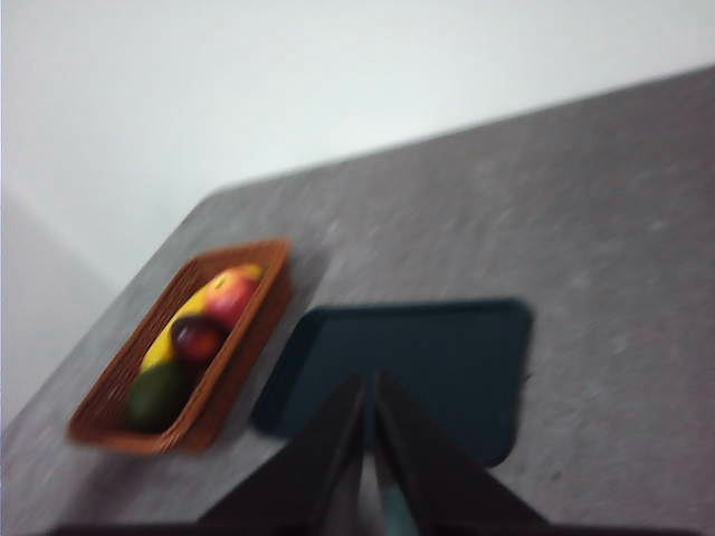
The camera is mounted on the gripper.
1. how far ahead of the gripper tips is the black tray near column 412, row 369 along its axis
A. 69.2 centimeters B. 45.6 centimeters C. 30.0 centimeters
C
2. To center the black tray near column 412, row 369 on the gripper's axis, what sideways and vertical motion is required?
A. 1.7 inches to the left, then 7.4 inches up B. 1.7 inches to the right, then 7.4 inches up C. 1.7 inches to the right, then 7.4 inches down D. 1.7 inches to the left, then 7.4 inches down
C
